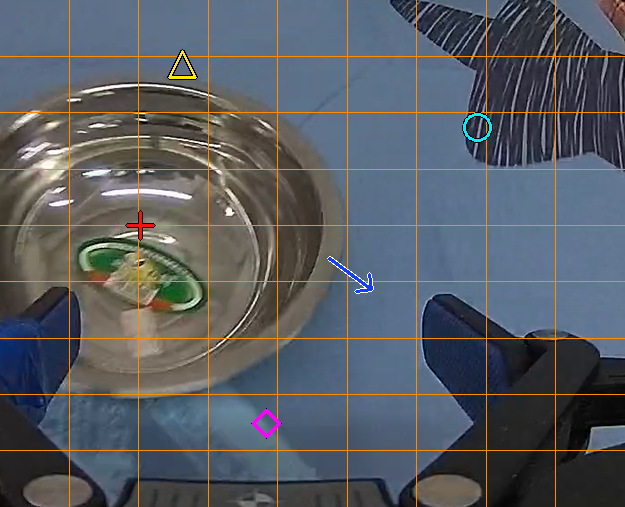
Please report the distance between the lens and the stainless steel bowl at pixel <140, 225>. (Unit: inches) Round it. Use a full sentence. The z-distance from the camera to the stainless steel bowl at pixel <140, 225> is 10in.
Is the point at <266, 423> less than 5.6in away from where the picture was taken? no
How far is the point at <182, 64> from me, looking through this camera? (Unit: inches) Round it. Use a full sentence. Relative to the camera, the point at <182, 64> sits at a depth of 14in.
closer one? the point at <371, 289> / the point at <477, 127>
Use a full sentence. Looking at the point at <371, 289> and the point at <477, 127>, the camera sits closer to the point at <371, 289>.
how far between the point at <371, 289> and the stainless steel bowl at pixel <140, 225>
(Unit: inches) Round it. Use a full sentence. The point at <371, 289> and the stainless steel bowl at pixel <140, 225> are 4in apart.
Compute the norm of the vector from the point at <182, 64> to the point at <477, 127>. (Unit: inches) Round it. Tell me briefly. The point at <182, 64> and the point at <477, 127> are 6in apart.
